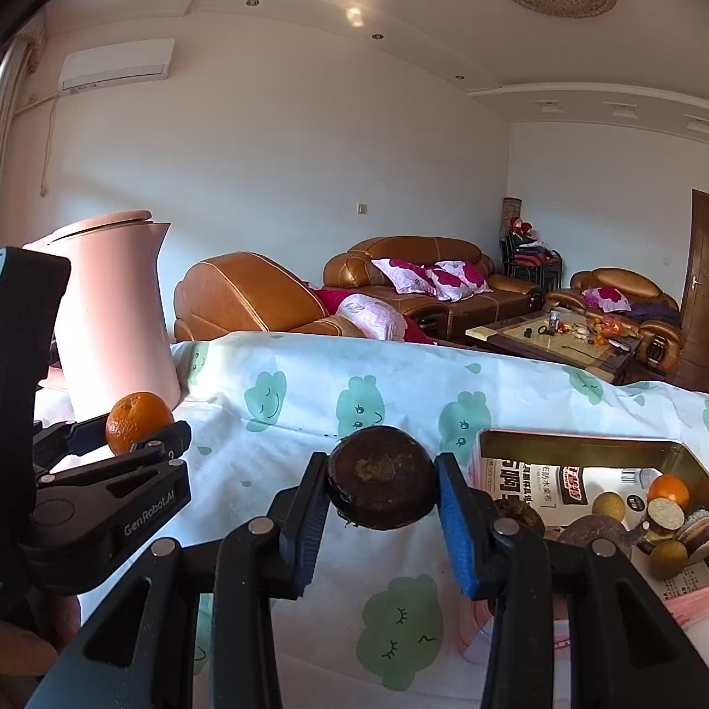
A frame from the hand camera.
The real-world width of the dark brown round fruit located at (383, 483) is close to 3.6 cm.
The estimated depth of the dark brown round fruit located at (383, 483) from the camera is 10.4 cm.
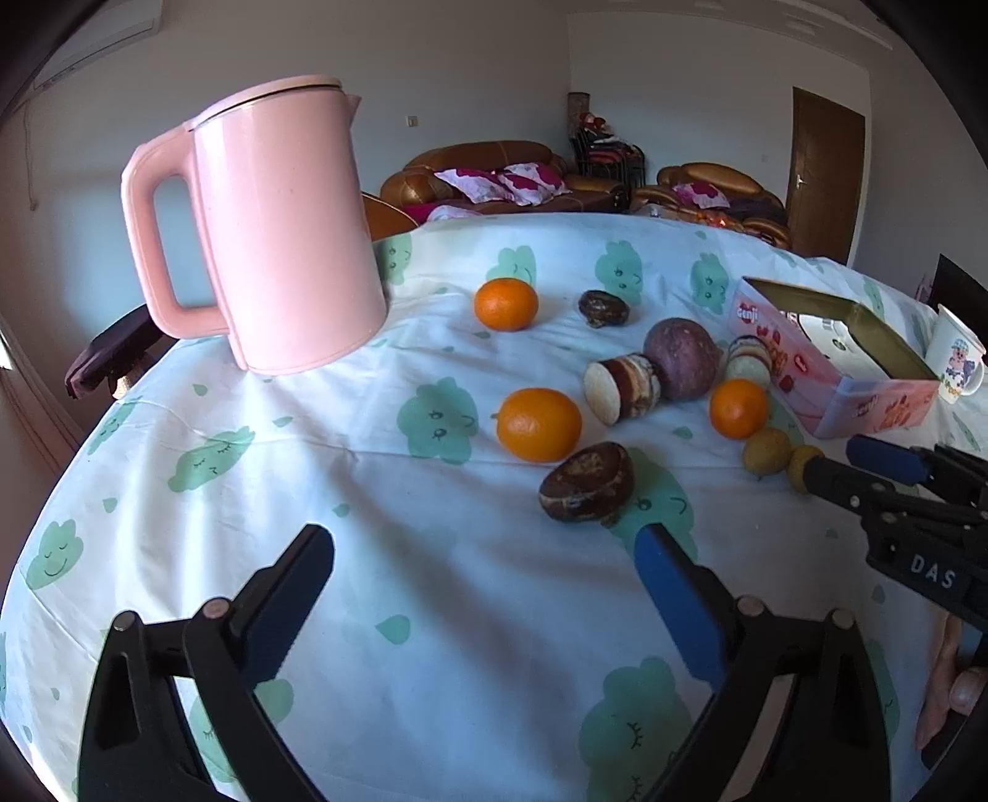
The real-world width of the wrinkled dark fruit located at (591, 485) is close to 4.0 cm.
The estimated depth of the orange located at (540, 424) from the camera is 16.7 cm.
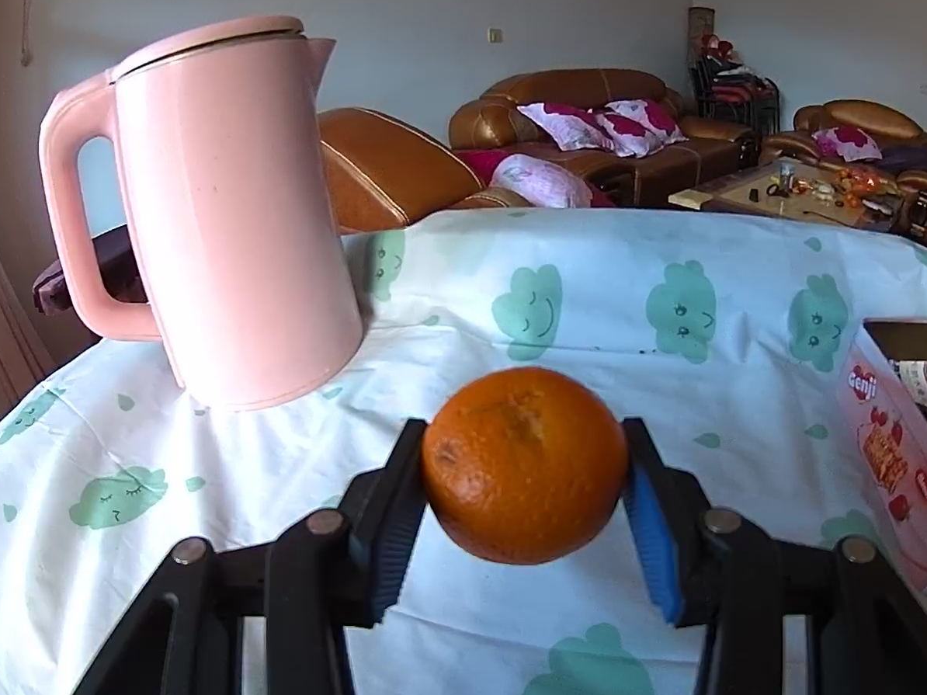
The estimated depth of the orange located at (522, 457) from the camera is 9.0 cm.
